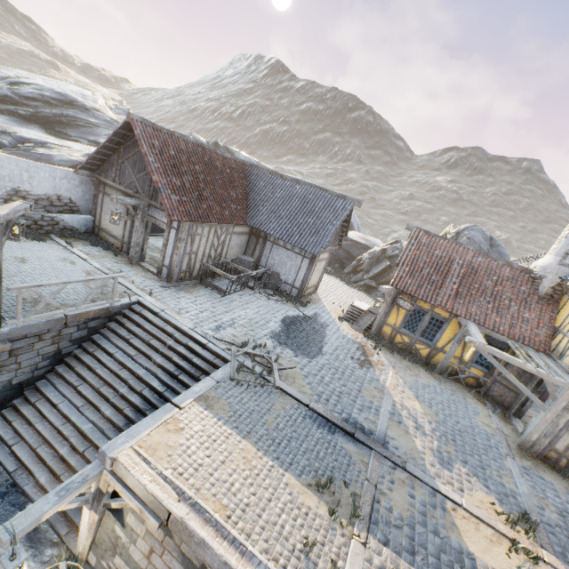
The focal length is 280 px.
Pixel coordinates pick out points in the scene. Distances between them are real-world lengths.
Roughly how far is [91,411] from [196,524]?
17.4 feet

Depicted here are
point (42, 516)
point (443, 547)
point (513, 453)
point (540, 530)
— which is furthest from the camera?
point (513, 453)

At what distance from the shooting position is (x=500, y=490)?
7.86 metres

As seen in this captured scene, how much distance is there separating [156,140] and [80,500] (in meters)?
11.7

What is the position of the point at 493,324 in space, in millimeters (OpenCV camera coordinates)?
(8969, 1695, 12188)

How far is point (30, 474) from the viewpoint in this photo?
23.7 ft

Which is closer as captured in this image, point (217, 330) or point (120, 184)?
point (217, 330)

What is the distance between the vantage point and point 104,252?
1316cm

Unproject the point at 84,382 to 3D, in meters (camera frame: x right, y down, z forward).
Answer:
(-6.09, 3.00, 8.68)

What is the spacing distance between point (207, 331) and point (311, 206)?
8953 millimetres

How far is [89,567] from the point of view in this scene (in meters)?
5.94

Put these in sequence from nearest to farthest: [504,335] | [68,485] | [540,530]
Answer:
[68,485] < [540,530] < [504,335]

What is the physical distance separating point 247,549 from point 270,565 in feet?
1.40

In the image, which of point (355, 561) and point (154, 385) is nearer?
point (355, 561)

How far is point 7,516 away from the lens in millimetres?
6508

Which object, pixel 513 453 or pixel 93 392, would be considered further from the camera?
pixel 513 453

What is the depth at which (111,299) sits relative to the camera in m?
9.52

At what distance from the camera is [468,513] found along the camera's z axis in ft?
22.4

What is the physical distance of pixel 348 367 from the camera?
1115 centimetres

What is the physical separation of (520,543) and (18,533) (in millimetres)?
9796

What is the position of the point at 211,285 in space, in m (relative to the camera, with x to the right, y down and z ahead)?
(-3.41, 0.06, 13.24)

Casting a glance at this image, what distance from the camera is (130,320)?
10.1 metres

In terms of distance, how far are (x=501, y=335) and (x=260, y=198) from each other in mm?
13423
